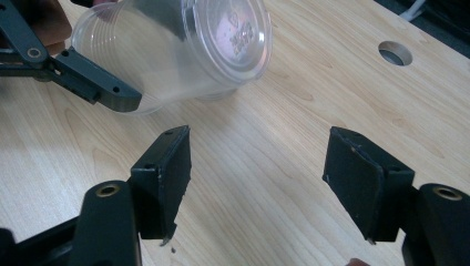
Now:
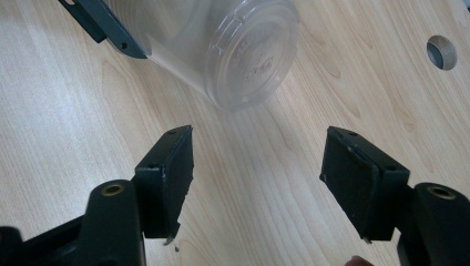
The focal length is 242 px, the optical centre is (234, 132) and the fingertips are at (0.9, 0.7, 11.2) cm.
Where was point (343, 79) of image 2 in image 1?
[317, 100]
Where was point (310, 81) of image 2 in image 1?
[288, 110]
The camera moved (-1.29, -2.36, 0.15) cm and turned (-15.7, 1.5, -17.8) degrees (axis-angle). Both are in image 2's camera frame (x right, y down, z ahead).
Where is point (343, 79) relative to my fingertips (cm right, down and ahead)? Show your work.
Match in image 1: (317, 100)
Lens distortion: small
Corrected for the turn = (317, 100) rotated by (15.7, -1.5, 17.8) degrees = (332, 58)
Disparity in y = 58 - 79 = -21 px
Pixels from centre = 58 - 132 = -74 px
Depth = (focal length * move down - pixels from centre * move ahead) / disparity = (242 * (-2.36) - (-74) * 0.15) / (-21) = (-571.12 - (-11.1)) / (-21) = -560.02 / (-21) = 26.7 cm
Right of the camera = (x - centre x) * depth / focal length = (343 - 234) * 26.7 / 242 = 12.0 cm
Down from the camera = (y - centre y) * depth / focal length = (79 - 132) * 26.7 / 242 = -5.8 cm
From the fingertips = (right, down, depth) - fingertips = (12.0, -5.8, 26.7) - (0.9, 0.7, 11.2) = (11.1, -6.5, 15.5) cm
Between the fingers? no
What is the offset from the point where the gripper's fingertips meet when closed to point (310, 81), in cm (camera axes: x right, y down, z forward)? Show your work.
Match in image 1: (288, 110)
Lens distortion: small
Corrected for the turn = (288, 110) rotated by (15.7, -1.5, 17.8) degrees = (299, 59)
Disparity in y = 59 - 81 = -22 px
Pixels from centre = 59 - 132 = -73 px
Depth = (focal length * move down - pixels from centre * move ahead) / disparity = (242 * (-2.36) - (-73) * 0.15) / (-22) = (-571.12 - (-10.95)) / (-22) = -560.17 / (-22) = 25.5 cm
Right of the camera = (x - centre x) * depth / focal length = (310 - 234) * 25.5 / 242 = 8.0 cm
Down from the camera = (y - centre y) * depth / focal length = (81 - 132) * 25.5 / 242 = -5.4 cm
From the fingertips = (right, down, depth) - fingertips = (8.0, -5.4, 25.5) - (0.9, 0.7, 11.2) = (7.1, -6.1, 14.3) cm
Between the fingers? no
